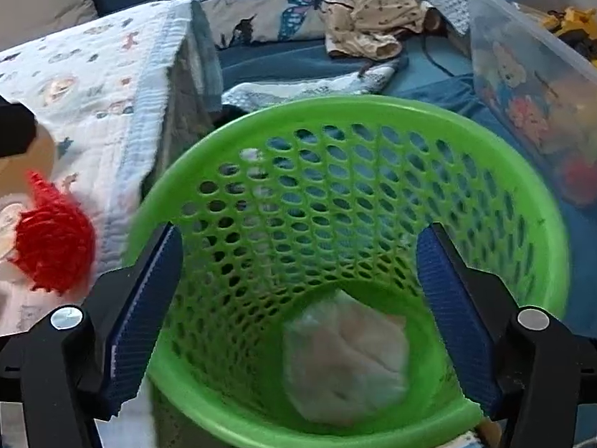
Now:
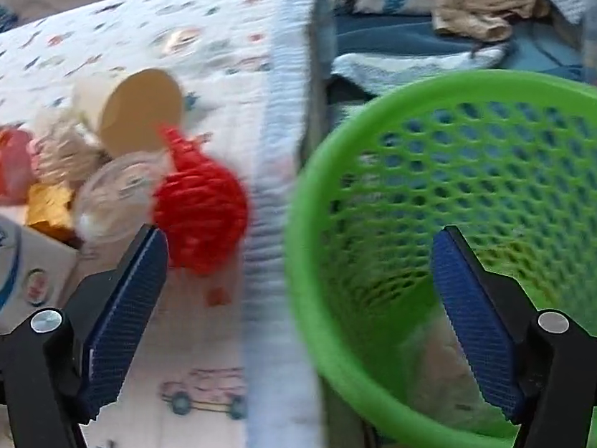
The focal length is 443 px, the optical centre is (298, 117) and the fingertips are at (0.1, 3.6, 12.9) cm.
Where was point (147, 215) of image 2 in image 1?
[12, 246]
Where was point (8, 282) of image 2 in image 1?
out of view
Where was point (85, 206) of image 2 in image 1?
out of view
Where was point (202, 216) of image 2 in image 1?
[51, 245]
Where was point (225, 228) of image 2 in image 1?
[69, 254]
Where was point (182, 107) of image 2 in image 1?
[56, 151]
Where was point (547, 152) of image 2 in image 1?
[391, 167]
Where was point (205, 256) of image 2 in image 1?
[54, 278]
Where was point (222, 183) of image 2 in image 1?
[67, 216]
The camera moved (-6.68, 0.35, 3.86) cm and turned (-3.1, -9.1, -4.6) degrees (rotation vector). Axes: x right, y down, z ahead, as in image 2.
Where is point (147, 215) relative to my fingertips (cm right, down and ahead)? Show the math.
In image 1: (12, 246)
Lens distortion: too large to triangulate
Estimated depth ≈ 22.7 cm
Right of the camera ≈ -8.2 cm
Down from the camera ≈ 5.3 cm
Offset = (right, down, depth) - fingertips = (-8.2, 5.3, 22.7) - (0.1, 3.6, 12.9) = (-8.3, 1.7, 9.8) cm
Between the fingers? no
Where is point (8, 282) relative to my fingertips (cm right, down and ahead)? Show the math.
In image 1: out of view, so can't triangulate
Estimated depth ≈ 18.4 cm
Right of the camera ≈ -15.3 cm
Down from the camera ≈ 8.7 cm
Offset = (right, down, depth) - fingertips = (-15.3, 8.7, 18.4) - (0.1, 3.6, 12.9) = (-15.4, 5.1, 5.5) cm
Between the fingers? no
